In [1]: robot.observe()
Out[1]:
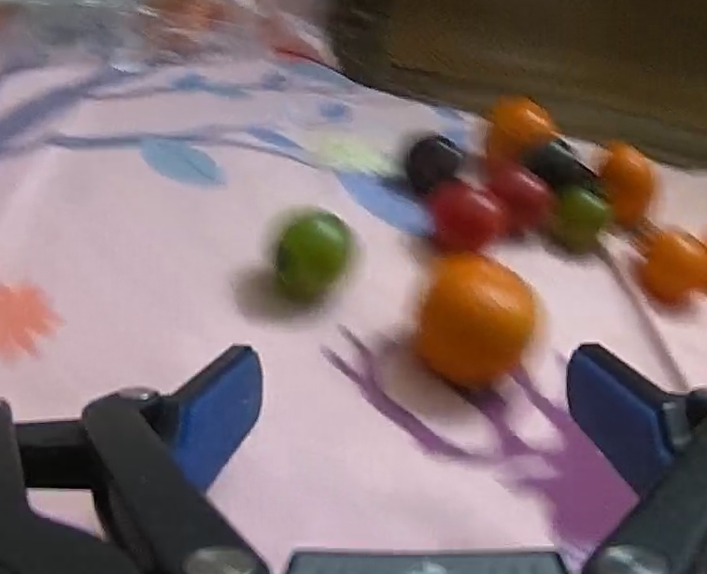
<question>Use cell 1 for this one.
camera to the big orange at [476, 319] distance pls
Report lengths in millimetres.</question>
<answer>196</answer>
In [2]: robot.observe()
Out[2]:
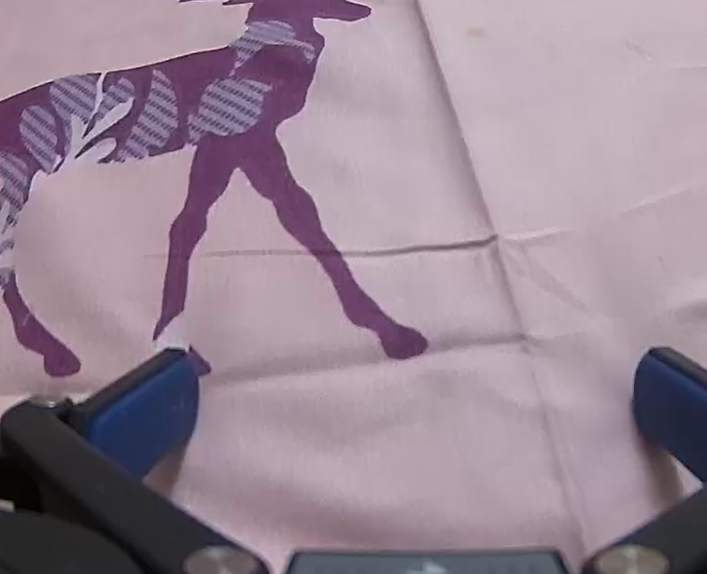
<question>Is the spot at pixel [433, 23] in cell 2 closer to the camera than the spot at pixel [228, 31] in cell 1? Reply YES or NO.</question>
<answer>YES.</answer>
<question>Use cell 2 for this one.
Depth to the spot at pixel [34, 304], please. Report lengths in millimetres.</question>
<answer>174</answer>
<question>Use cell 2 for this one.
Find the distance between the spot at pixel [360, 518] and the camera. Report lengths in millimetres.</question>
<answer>132</answer>
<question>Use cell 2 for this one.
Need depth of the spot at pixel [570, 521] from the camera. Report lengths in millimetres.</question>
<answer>126</answer>
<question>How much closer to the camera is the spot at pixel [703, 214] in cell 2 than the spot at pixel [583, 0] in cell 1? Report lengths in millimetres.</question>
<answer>245</answer>
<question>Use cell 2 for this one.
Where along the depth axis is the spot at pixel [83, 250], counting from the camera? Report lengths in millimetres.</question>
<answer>183</answer>
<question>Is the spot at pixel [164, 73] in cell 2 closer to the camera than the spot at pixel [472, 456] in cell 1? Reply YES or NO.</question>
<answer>NO.</answer>
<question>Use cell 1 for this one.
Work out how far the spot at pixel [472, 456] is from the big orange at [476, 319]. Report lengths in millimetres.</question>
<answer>39</answer>
